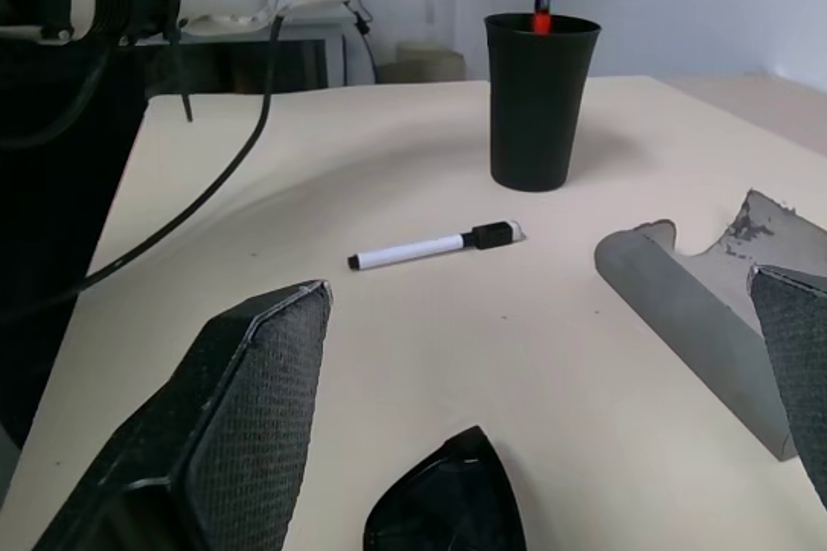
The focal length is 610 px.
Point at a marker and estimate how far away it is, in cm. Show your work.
Pixel: (506, 233)
Edge pixels: (349, 265), (521, 230)
Size in the image = √((521 - 349)² + (265 - 230)²) = 176 px
Real size ≈ 11.0 cm
Distance = focal length · real size / size in the image = 610 · 11.0 / 176 = 38.1 cm
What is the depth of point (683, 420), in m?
0.26
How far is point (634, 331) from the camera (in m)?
0.31
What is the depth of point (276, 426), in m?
0.08
